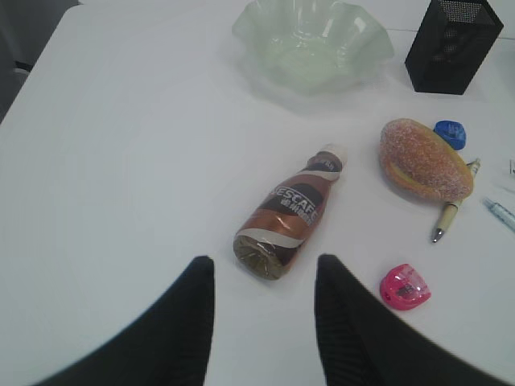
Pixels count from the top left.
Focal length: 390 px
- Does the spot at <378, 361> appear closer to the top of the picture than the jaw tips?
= no
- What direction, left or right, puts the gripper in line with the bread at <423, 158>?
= right
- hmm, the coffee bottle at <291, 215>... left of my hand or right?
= right
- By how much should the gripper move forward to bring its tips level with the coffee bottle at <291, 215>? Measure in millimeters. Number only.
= 216
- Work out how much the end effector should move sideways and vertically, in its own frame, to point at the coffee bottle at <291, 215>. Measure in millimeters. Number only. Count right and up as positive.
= 27, -83
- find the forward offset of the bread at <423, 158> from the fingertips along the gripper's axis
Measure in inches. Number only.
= 11
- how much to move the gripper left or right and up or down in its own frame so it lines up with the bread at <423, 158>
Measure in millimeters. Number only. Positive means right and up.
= 166, -53
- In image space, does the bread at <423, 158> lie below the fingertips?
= no
